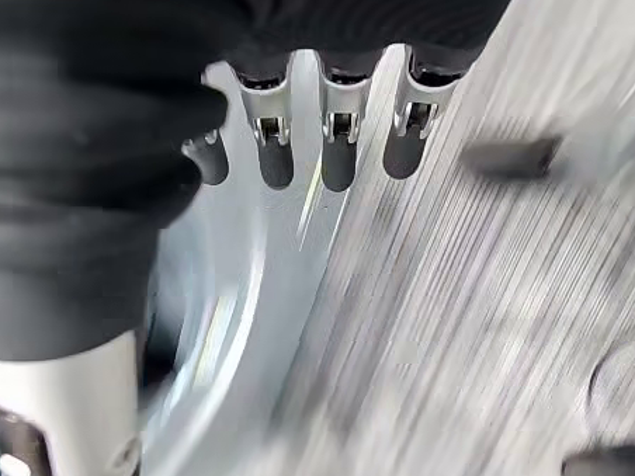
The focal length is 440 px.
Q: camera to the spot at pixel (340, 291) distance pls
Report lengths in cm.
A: 62.4
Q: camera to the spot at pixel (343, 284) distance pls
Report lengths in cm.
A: 62.3
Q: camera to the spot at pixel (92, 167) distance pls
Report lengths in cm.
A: 5.9
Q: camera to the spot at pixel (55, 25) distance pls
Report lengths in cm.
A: 4.8
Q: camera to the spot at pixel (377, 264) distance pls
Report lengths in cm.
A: 60.7
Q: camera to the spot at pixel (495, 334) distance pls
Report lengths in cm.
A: 55.2
